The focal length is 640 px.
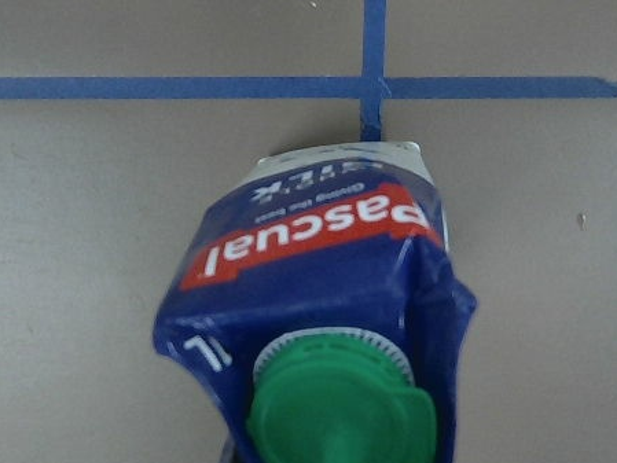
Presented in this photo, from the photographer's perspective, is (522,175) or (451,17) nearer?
(451,17)

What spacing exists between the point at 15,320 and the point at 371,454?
0.258 m

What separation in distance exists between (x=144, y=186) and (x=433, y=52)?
0.492 ft

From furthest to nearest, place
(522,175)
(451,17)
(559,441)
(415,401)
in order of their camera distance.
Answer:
(559,441) → (522,175) → (451,17) → (415,401)

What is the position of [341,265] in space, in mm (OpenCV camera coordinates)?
(7, 7, 135)

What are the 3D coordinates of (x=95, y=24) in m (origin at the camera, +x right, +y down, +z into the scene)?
(-0.097, -0.095, 0.288)

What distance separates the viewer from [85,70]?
0.293 m

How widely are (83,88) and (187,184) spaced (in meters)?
0.066

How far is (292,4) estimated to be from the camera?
11.36 inches

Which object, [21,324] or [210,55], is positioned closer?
[210,55]

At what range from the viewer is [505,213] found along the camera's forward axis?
0.318 meters

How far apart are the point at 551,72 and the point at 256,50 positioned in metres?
0.137

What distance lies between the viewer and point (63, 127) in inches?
11.80

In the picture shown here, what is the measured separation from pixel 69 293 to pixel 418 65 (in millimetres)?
205

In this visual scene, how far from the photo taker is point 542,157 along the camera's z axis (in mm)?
311

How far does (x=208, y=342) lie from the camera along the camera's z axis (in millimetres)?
127

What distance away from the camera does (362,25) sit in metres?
0.292

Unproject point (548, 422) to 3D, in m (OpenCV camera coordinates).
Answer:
(0.130, 0.103, 0.350)

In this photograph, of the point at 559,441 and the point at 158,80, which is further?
the point at 559,441

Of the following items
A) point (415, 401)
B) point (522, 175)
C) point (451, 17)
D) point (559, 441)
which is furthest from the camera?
point (559, 441)

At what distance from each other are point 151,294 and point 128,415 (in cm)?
7.2

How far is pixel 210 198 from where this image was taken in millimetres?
312

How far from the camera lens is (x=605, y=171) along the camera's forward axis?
0.314 m
